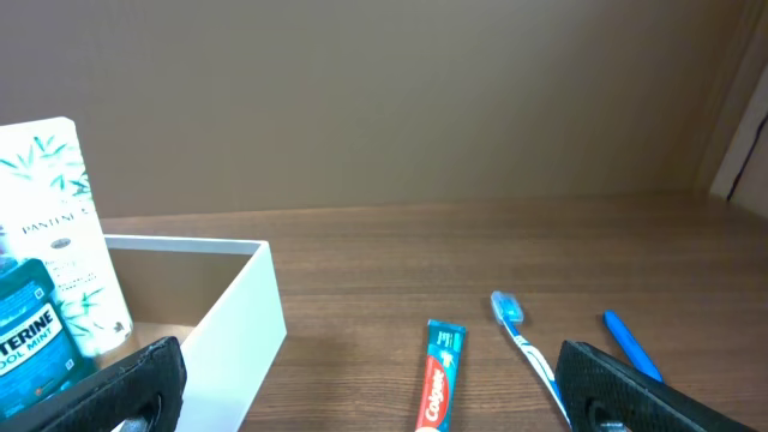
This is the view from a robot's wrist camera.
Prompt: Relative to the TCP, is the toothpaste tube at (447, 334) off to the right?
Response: Yes.

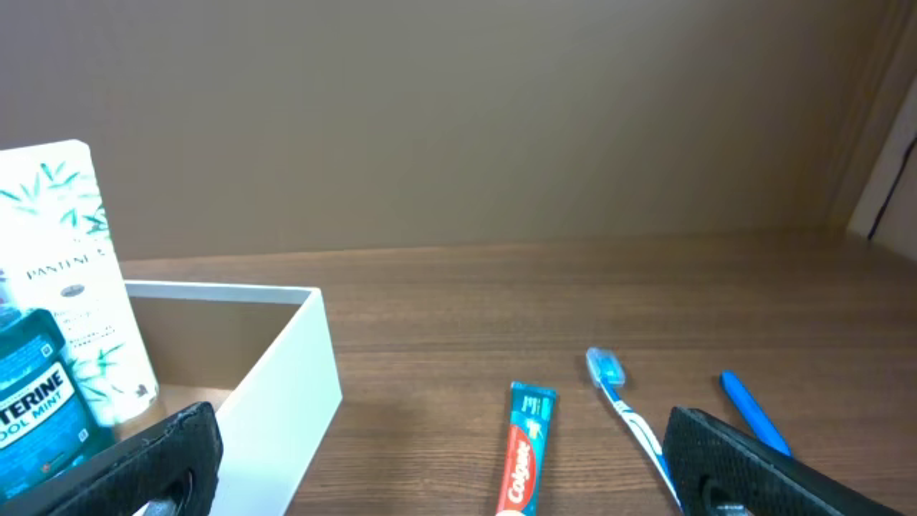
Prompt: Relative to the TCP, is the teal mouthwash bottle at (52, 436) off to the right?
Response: No.

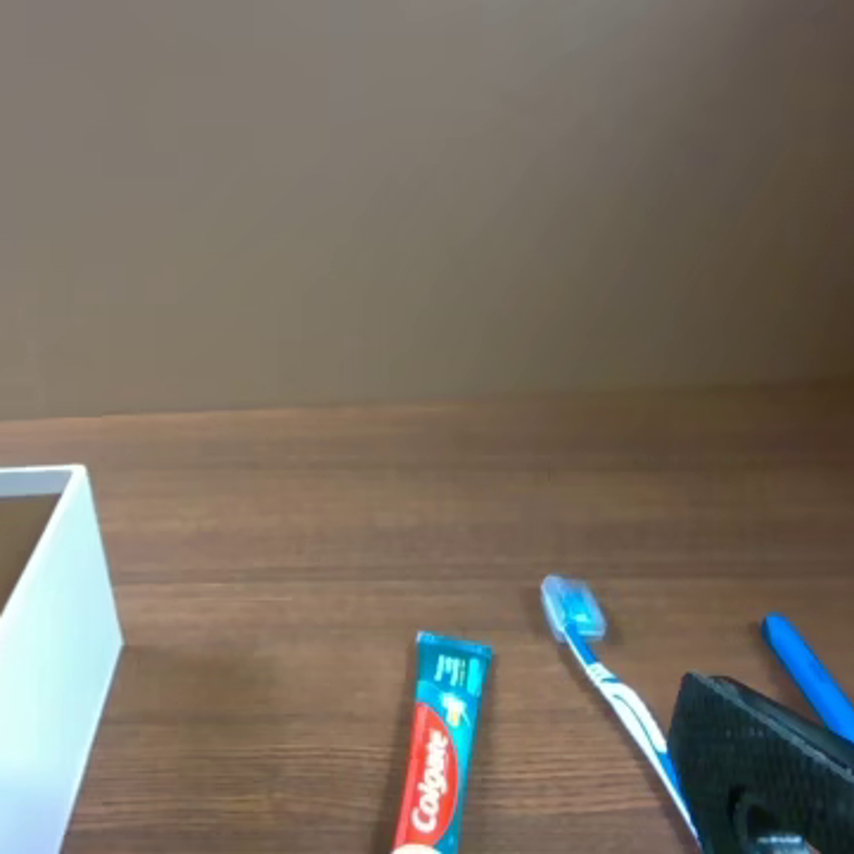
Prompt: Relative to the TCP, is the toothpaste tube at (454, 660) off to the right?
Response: Yes.

